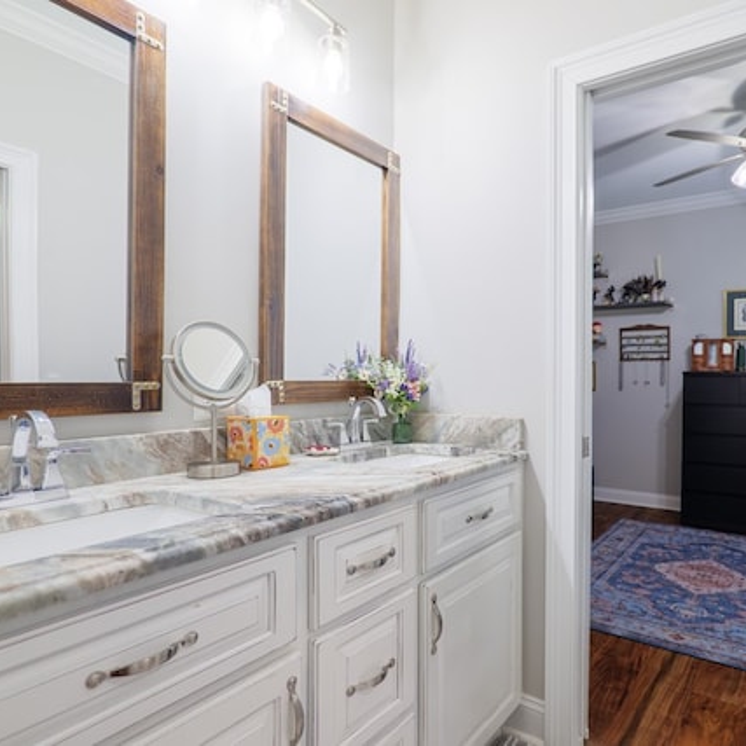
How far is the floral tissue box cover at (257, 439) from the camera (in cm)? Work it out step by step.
Edges: (226, 443), (290, 443)
Physical size ≈ 16.7 cm
Apparent size = 290 - 226 = 64 px
Focal length ≈ 550 px
Depth = focal length · physical size / apparent size = 550 · 16.7 / 64 = 143.5 cm
